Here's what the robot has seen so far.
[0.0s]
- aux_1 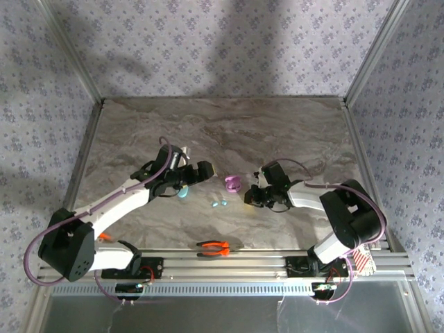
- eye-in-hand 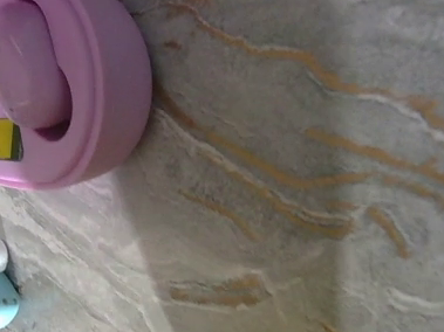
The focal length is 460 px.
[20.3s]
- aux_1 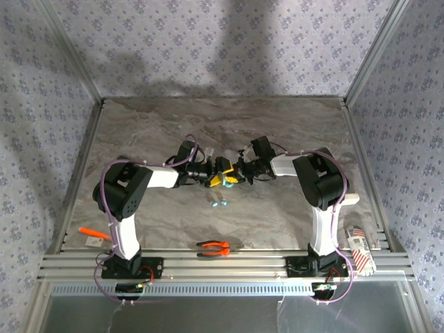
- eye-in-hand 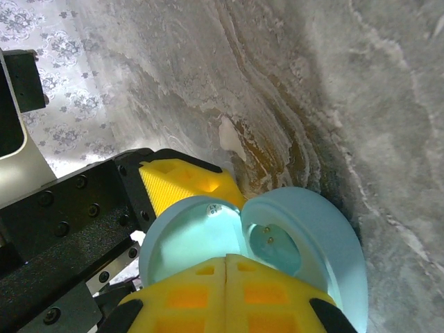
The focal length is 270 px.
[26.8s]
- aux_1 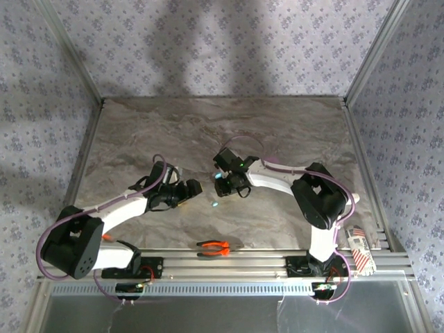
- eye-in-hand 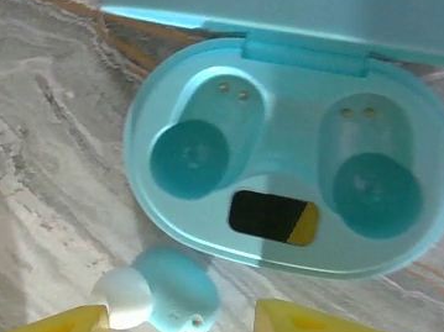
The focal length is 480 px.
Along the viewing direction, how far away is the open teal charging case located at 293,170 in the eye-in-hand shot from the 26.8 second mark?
8.6 cm or so.
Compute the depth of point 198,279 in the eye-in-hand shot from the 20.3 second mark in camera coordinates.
Roughly 7.3 cm.
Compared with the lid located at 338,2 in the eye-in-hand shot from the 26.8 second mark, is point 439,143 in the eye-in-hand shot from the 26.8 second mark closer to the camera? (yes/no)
No.
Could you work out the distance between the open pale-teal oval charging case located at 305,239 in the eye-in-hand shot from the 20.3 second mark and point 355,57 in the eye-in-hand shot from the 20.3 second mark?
About 4.4 cm apart.
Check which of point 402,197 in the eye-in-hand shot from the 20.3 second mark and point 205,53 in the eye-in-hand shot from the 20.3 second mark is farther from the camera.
My answer is point 205,53 in the eye-in-hand shot from the 20.3 second mark.
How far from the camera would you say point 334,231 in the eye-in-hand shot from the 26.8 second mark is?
8.7 cm or so.
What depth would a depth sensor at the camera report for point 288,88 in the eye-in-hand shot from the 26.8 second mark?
8.5 cm.
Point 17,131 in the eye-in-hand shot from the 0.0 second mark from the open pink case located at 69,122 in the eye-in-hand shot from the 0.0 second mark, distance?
Looks like 1.3 cm.
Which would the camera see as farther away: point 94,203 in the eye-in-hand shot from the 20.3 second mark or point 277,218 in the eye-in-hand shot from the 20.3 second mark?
point 94,203 in the eye-in-hand shot from the 20.3 second mark
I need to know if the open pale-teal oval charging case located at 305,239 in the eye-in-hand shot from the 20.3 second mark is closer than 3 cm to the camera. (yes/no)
No.
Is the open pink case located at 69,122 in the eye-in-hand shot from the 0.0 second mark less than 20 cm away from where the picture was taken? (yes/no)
Yes.
